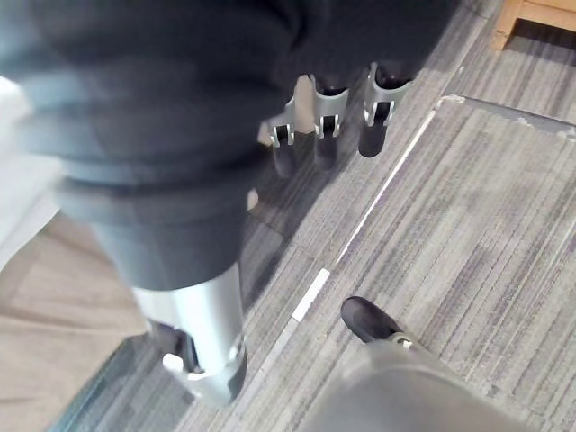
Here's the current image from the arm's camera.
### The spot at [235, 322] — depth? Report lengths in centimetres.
Estimated at 15.2 centimetres.

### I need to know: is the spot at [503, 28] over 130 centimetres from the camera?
No

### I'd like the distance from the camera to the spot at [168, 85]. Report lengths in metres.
The spot at [168, 85] sits about 0.071 metres away.

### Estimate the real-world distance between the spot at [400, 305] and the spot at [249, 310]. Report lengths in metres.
0.337 metres or so.

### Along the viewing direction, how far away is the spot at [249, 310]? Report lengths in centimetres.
I'd estimate 68.2 centimetres.

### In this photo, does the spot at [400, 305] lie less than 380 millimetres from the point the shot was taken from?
No

